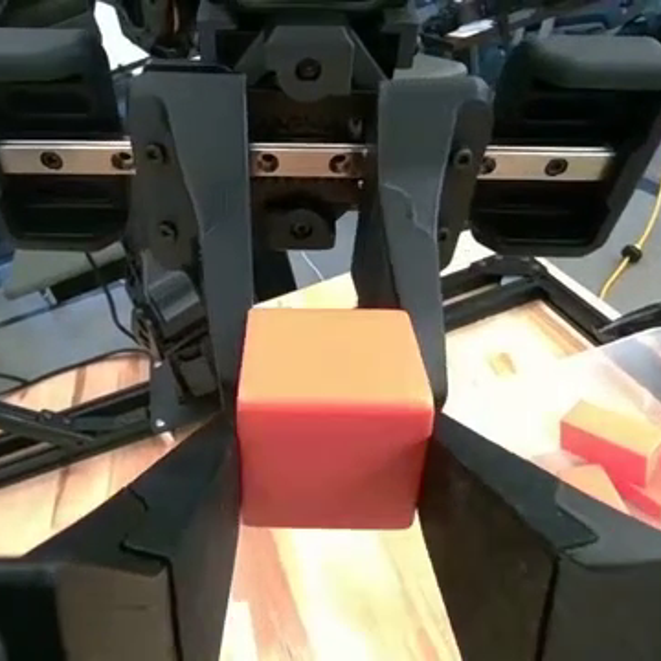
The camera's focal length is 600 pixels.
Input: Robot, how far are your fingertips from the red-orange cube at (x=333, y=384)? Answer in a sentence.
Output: From the fingertips, the distance to the red-orange cube at (x=333, y=384) comes to 1.8 cm.
